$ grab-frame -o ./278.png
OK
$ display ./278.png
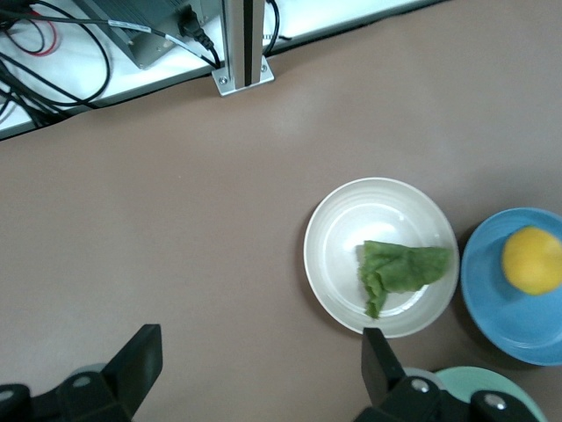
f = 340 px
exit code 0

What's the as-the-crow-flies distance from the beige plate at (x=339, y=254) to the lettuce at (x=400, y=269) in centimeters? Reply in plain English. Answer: Estimated: 7.6 cm.
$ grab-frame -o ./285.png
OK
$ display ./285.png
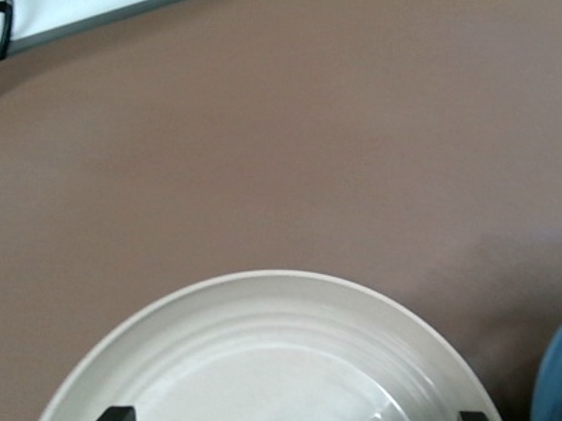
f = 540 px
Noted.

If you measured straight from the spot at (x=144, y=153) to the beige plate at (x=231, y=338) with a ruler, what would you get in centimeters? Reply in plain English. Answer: Close to 13.2 cm.
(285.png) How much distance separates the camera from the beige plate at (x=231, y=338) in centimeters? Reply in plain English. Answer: It's 25.6 cm away.
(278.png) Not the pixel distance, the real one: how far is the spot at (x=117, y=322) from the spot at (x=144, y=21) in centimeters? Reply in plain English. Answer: They're about 38.3 cm apart.
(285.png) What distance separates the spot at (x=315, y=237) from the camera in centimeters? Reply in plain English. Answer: Its depth is about 30.0 cm.
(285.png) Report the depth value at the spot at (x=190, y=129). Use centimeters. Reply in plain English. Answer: Roughly 34.1 cm from the viewpoint.
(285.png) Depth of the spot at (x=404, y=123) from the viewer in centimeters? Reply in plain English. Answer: 35.1 cm.
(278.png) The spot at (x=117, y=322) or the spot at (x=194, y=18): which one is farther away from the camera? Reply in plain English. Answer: Probably the spot at (x=194, y=18).
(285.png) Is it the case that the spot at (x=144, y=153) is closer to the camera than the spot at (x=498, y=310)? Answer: no
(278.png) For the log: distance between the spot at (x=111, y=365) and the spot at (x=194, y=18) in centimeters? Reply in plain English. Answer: Estimated: 49.1 cm.
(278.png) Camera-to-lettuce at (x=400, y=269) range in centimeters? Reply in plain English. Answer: 41.9 cm.
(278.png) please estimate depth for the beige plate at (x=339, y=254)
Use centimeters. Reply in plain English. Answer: Depth: 43.6 cm.
